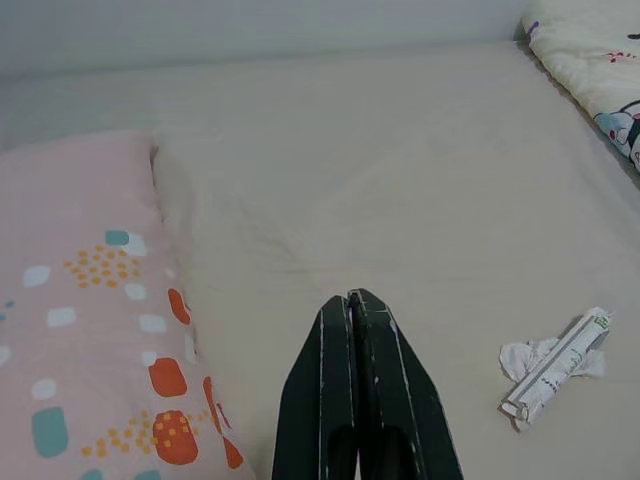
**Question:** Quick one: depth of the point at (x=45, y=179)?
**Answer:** 45.4 cm

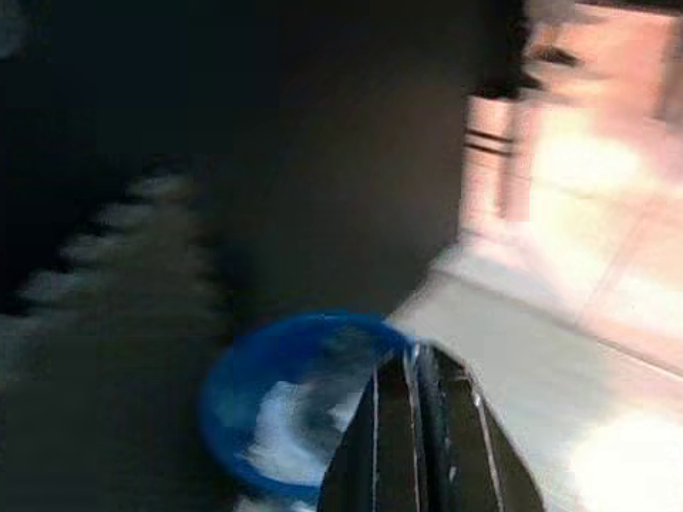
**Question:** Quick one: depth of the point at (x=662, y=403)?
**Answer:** 98.5 cm

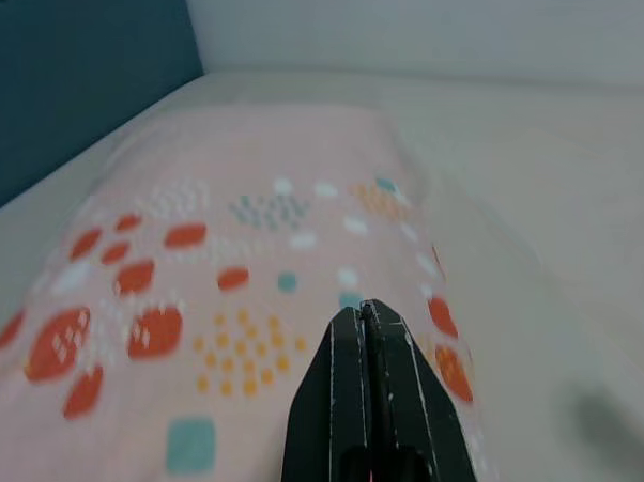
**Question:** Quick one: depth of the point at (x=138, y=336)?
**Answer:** 24.7 cm

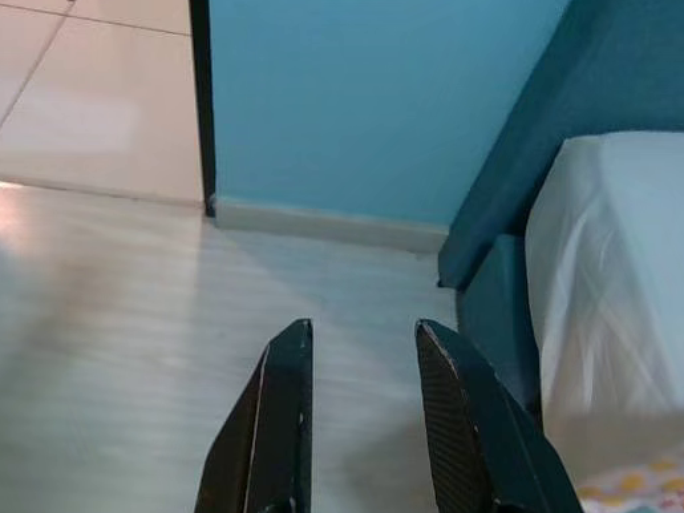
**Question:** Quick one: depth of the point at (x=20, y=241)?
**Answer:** 89.2 cm

